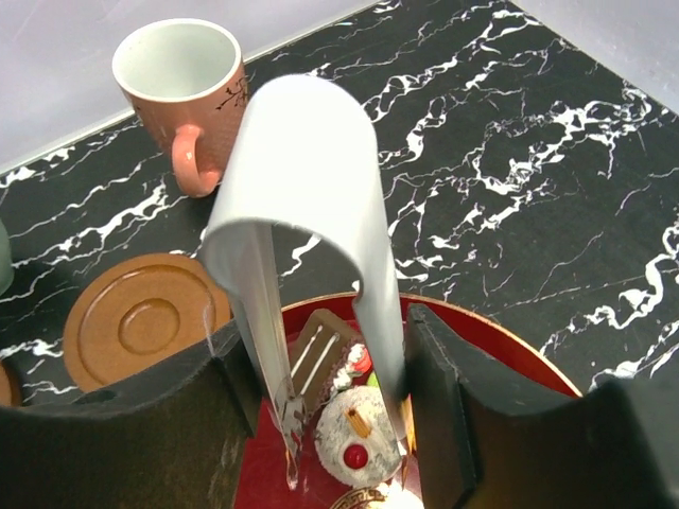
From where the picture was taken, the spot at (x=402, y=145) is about 40.5 centimeters away.
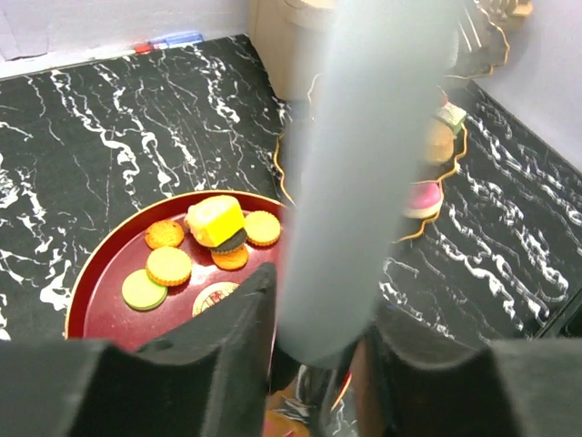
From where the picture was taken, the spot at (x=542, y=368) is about 3.1 centimeters away.
